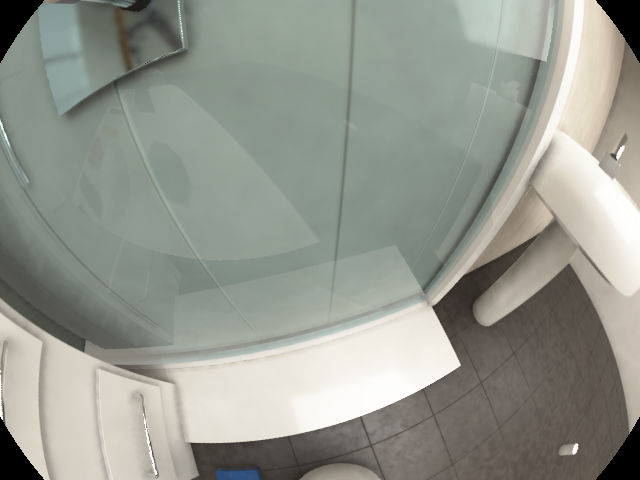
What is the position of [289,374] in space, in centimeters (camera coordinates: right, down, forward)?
(-12.3, 54.1, 76.7)

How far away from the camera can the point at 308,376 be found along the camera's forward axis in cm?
76.4

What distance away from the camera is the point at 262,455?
553 mm

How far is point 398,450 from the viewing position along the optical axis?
1.832 feet

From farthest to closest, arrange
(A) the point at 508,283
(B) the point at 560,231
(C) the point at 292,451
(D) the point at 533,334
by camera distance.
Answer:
(D) the point at 533,334
(A) the point at 508,283
(C) the point at 292,451
(B) the point at 560,231

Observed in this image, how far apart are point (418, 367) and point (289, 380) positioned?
1.782 feet

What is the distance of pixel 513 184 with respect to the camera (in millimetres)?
420

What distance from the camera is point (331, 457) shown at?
0.559 m

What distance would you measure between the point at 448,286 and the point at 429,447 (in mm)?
731

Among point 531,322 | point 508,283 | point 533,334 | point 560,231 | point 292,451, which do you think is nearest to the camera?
point 560,231

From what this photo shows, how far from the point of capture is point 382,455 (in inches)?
21.70

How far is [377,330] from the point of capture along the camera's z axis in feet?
2.922

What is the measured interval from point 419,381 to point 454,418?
28.6cm

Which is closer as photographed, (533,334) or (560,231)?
(560,231)

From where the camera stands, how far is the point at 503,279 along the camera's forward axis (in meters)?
0.754

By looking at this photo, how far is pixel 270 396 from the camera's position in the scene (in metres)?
0.702

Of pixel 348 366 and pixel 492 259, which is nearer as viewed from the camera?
pixel 348 366

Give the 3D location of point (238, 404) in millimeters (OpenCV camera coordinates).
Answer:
(-326, 658, 667)

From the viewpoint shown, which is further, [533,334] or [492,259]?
[492,259]

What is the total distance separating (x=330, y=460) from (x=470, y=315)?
0.972 metres

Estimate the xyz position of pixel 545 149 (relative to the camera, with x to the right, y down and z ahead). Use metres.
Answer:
(0.594, -0.238, 0.323)

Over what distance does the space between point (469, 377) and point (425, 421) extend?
30.4cm

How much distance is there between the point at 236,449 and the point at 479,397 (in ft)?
3.611
